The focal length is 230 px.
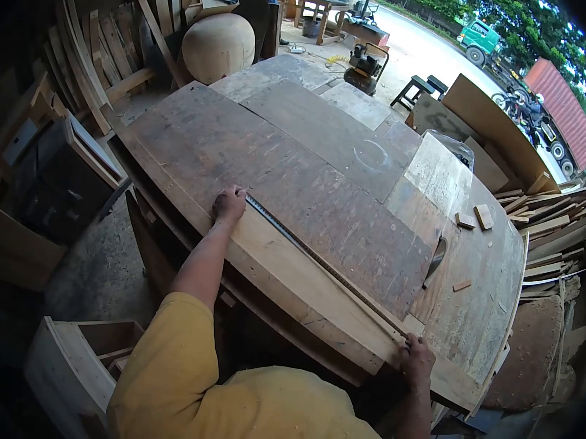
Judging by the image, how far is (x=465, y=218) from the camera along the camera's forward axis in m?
0.735

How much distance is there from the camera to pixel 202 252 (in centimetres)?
40.2

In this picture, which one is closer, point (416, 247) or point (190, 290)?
point (190, 290)

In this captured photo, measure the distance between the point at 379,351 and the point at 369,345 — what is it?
0.037 meters

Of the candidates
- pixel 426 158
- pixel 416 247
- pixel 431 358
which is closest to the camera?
pixel 431 358

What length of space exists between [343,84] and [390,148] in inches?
17.77

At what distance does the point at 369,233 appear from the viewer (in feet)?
2.111

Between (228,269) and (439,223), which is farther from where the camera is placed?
(439,223)

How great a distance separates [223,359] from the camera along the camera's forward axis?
0.804 m

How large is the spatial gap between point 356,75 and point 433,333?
249.7cm

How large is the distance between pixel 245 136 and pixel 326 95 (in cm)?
46.1

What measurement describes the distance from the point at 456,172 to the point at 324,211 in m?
0.769

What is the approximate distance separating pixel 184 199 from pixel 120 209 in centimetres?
143.3

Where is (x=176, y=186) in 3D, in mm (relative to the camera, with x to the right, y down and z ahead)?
(-337, -95, 583)

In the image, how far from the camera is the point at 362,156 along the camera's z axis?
0.769 m

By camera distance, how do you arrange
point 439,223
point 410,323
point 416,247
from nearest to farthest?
point 410,323 → point 416,247 → point 439,223

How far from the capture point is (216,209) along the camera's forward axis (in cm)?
55.2

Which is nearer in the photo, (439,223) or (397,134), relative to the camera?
(439,223)

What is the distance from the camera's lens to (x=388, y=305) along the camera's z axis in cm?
55.5

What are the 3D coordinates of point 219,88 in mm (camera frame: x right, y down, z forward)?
(-322, -583, 835)

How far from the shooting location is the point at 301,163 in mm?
710

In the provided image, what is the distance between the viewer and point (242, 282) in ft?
1.715

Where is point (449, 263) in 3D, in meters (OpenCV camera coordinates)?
(0.560, 0.158, 0.653)
